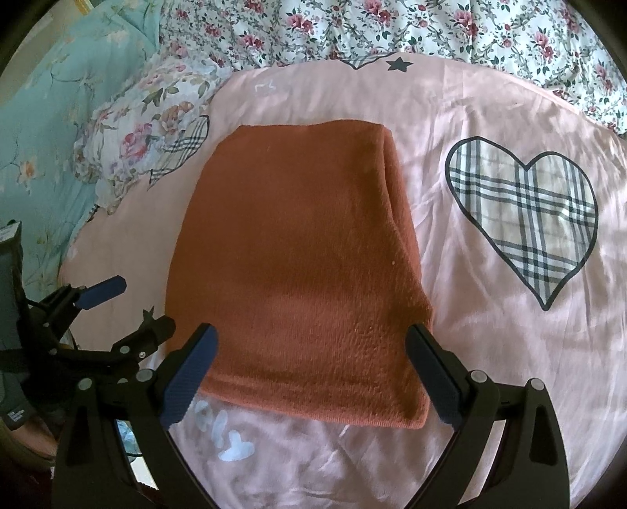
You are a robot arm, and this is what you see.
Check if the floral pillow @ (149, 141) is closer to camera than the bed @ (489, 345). no
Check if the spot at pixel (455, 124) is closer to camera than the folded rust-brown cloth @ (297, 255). no
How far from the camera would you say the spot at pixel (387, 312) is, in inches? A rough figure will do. roughly 6 in
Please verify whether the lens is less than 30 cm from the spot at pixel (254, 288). yes
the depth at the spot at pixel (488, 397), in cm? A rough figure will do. roughly 5 cm
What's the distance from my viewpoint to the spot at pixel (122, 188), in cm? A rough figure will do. roughly 42 cm
